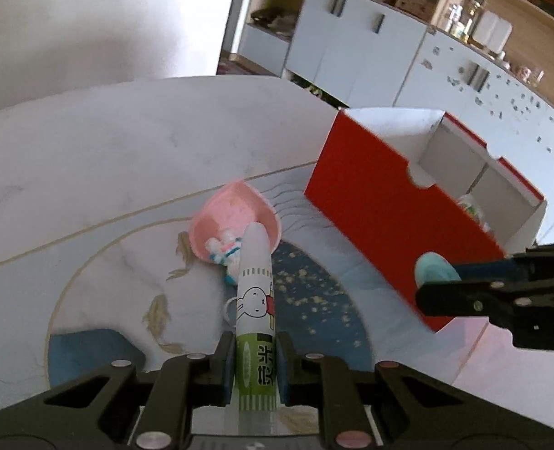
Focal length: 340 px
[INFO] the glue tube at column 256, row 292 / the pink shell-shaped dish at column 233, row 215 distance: 108 millimeters
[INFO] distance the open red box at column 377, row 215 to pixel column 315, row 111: 317 millimeters
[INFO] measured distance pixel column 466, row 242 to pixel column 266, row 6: 3112 millimeters
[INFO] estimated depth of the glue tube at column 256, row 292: 155 millimeters
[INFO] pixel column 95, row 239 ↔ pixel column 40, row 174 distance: 118 millimeters
